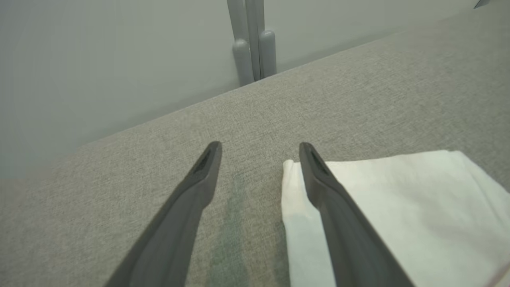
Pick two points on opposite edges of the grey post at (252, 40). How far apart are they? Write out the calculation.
Actual size ≈ 10.2 cm
Edge pixels: (233, 43), (275, 38)
Apparent size = √((275 - 233)² + (43 - 38)²) = 42 px
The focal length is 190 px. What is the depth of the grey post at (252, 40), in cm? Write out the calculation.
Distance = focal length × actual size / apparent size = 190 × 10.2 / 42 = 46.1 cm
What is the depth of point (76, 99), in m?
0.398
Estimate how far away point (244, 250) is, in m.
0.110
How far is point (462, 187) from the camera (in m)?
0.113
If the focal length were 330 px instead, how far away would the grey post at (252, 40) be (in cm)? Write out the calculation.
Distance = focal length × actual size / apparent size = 330 × 10.2 / 42 = 80.1 cm
